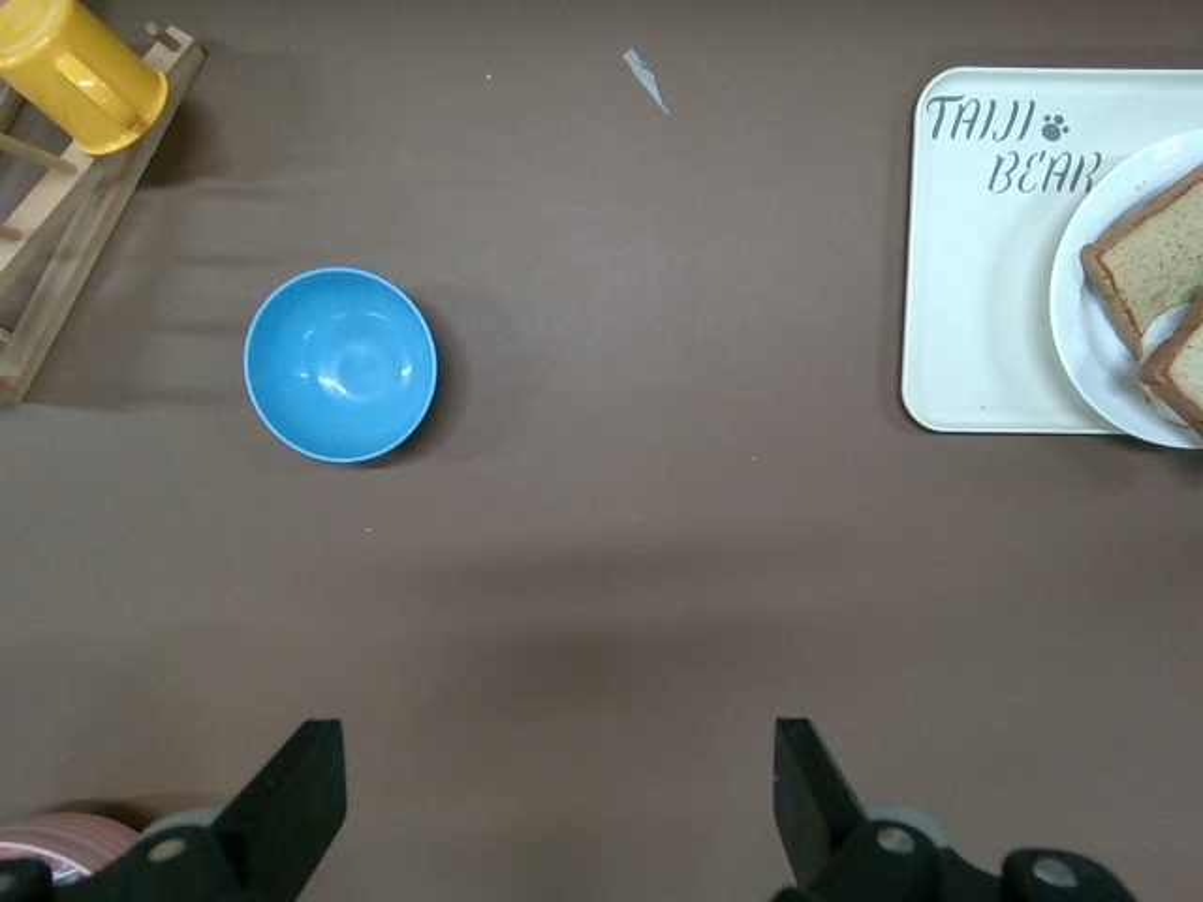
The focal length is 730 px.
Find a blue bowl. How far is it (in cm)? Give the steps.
Position in the image: (341, 365)
Endpoints: (341, 267), (341, 461)
Size in pixels = 461 - 267 = 194 px
Physical size ≈ 13.8 cm
Distance from the camera = focal length · physical size / size in pixels = 730 · 13.8 / 194 = 51.9 cm
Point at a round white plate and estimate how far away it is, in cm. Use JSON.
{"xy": [1100, 365], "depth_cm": 54.4}
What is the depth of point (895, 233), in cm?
54.8
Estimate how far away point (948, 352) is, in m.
0.552
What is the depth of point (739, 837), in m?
0.586
